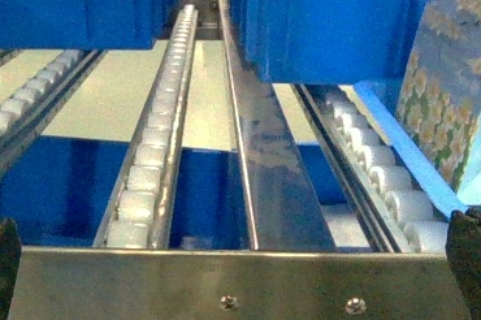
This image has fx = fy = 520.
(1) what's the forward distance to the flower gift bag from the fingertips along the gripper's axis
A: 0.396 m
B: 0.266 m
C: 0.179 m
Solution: C
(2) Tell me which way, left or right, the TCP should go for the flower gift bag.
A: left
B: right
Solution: B
